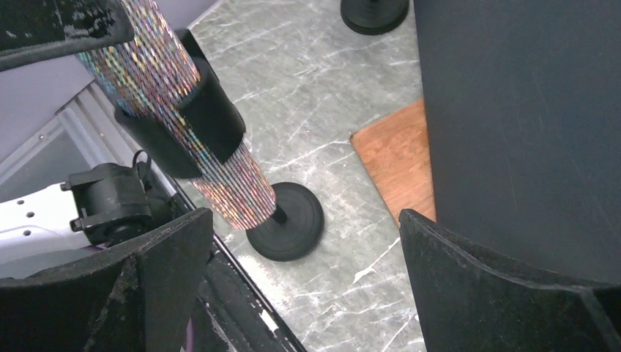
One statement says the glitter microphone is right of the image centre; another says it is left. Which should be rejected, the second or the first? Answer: the first
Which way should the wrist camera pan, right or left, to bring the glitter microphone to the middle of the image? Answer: left
